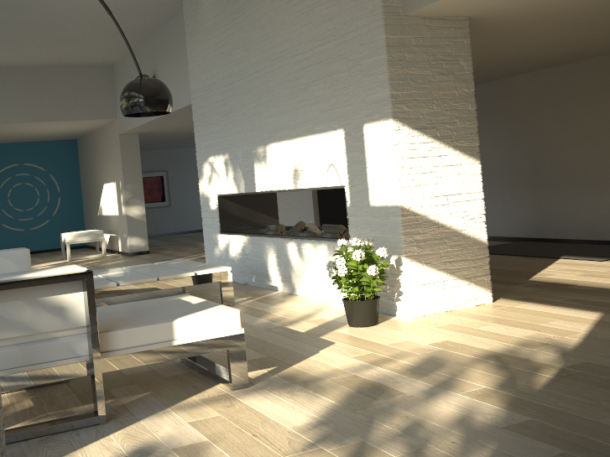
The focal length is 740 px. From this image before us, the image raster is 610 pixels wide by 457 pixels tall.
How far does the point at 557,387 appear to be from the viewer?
10.3 feet

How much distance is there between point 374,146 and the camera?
498 centimetres

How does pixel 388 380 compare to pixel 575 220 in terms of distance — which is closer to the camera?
pixel 388 380

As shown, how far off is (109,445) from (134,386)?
2.82 ft

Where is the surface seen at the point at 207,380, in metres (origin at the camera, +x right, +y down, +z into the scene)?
(-0.48, 0.75, 3.69)

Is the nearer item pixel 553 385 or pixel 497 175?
pixel 553 385

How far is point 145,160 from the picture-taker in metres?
16.4

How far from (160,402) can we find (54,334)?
587mm

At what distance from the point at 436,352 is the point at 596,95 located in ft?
16.3

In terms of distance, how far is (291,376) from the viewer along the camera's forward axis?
3.64 m

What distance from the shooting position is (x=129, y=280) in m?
5.61

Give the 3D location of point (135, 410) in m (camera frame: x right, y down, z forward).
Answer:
(-0.74, 0.80, 3.27)

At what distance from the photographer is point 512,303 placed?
16.8 ft

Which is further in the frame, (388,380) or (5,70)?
(5,70)

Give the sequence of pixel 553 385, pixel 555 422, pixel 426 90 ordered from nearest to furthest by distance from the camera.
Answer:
1. pixel 555 422
2. pixel 553 385
3. pixel 426 90

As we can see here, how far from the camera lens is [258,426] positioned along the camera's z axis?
2.93 m

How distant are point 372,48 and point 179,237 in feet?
36.8

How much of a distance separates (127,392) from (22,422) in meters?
0.53

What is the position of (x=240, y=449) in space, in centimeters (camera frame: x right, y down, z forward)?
(-23, 79, 269)

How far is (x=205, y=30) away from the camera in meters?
7.44

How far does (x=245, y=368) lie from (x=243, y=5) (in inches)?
160

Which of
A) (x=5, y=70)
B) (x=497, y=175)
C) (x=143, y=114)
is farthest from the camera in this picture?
(x=5, y=70)

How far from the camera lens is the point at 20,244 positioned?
46.6 ft
